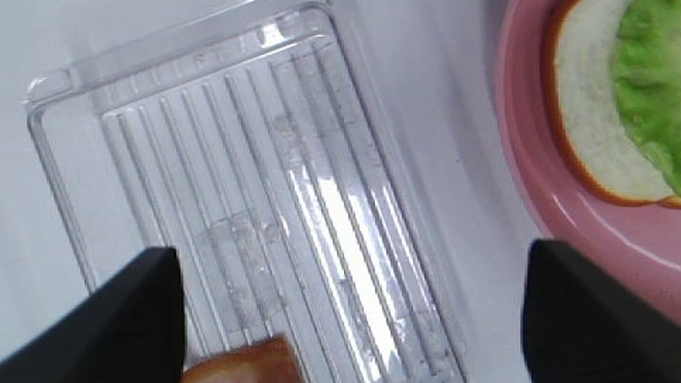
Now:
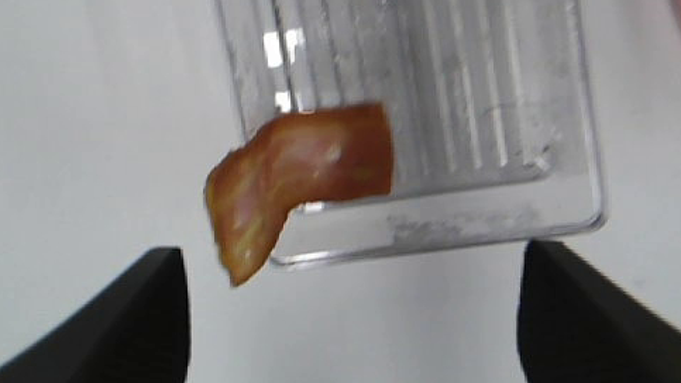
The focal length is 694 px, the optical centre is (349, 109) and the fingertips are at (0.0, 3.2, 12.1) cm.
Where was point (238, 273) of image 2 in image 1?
out of view
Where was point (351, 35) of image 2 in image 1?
[244, 274]
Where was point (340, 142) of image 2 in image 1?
[252, 382]
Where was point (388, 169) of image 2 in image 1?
out of view
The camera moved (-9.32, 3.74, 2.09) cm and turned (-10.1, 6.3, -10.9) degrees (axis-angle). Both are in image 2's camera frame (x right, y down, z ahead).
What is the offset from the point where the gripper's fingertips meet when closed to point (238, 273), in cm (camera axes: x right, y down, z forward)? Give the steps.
Match in image 1: out of view, so can't triangulate
Depth: about 23.4 cm
Right of the camera = (x - centre x) * depth / focal length = (238 - 349) * 23.4 / 694 = -3.7 cm
Down from the camera = (y - centre y) * depth / focal length = (273 - 109) * 23.4 / 694 = 5.5 cm
Offset = (right, down, depth) - fingertips = (-3.7, 5.5, 23.4) - (0.0, 3.2, 12.1) = (-3.7, 2.3, 11.3) cm
Between the fingers? no
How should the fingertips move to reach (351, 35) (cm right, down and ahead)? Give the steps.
Match in image 1: (244, 274)
Lens distortion: small
Corrected for the turn = (244, 274) rotated by (10.1, -6.3, 10.9) degrees = (150, 122)
Shift in x = 150 - 351 = -201 px
Pixels from centre = 150 - 349 = -199 px
Depth = (focal length * move right - pixels from centre * move ahead) / shift = (694 * (-9.32) - (-199) * 2.09) / (-201) = (-6468.08 - (-415.91)) / (-201) = -6052.17 / (-201) = 30.1 cm
Right of the camera = (x - centre x) * depth / focal length = (351 - 349) * 30.1 / 694 = 0.1 cm
Down from the camera = (y - centre y) * depth / focal length = (35 - 109) * 30.1 / 694 = -3.2 cm
Offset = (right, down, depth) - fingertips = (0.1, -3.2, 30.1) - (0.0, 3.2, 12.1) = (0.1, -6.4, 18.0) cm
Between the fingers? no
